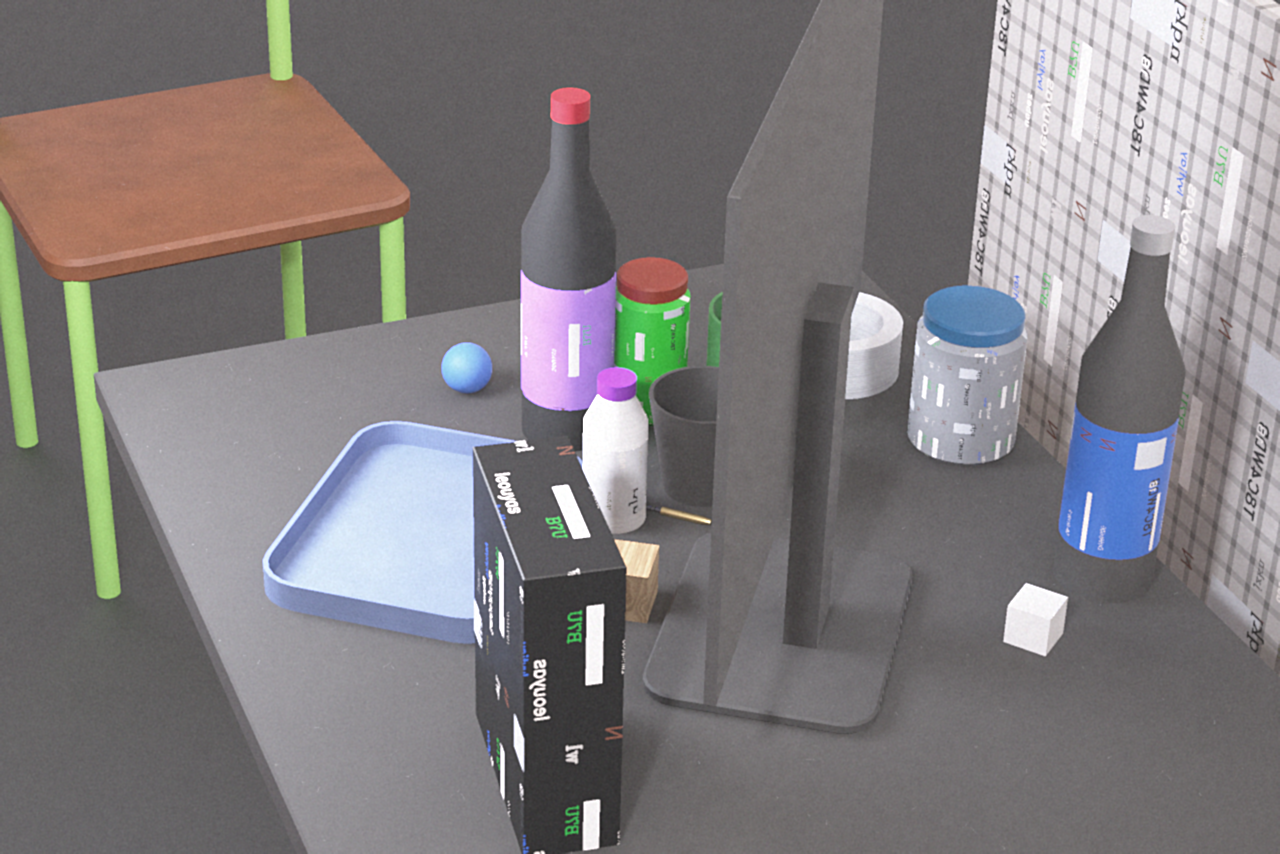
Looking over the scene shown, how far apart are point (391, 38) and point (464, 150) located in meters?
0.494

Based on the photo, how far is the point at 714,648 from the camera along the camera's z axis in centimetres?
152.3

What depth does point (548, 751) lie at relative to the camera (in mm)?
1590

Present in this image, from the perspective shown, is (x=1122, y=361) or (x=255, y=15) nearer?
(x=1122, y=361)

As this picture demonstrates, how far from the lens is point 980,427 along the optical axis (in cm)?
203.4

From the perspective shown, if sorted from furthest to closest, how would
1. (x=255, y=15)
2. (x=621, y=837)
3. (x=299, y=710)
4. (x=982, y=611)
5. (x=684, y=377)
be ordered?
(x=255, y=15) → (x=684, y=377) → (x=982, y=611) → (x=299, y=710) → (x=621, y=837)

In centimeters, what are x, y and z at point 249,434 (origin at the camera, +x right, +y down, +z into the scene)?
(-32.3, 0.6, 207.4)

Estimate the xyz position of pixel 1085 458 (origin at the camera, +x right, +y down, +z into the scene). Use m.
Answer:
(0.329, 0.023, 1.848)

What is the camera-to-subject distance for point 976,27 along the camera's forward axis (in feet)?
15.239

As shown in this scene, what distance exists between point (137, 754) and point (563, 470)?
1306 mm

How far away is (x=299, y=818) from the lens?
1.662m

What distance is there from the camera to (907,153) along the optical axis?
4.167 metres

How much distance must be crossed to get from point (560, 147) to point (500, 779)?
1.722 feet

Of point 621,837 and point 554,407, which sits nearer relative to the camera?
point 621,837

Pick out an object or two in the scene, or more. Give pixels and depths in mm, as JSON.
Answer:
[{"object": "ball", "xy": [467, 368], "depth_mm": 2112}, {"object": "monitor", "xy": [790, 420], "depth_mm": 1702}]

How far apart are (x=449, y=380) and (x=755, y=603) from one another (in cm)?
39.3

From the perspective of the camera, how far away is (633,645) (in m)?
1.836

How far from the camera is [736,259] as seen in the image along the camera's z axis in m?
1.384
